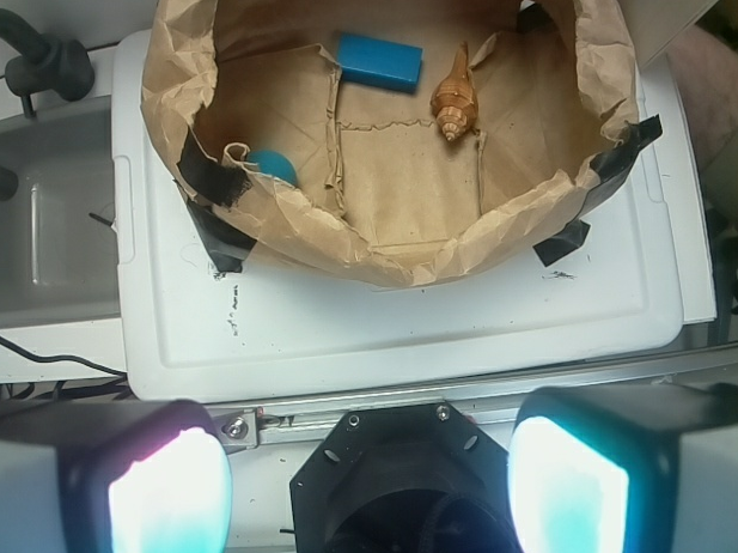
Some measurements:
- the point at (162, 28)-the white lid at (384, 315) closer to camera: The point at (162, 28).
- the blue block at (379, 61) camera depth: 12 inches.
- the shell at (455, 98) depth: 11 inches.
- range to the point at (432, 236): 12 inches.
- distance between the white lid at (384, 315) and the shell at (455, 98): 6 inches.
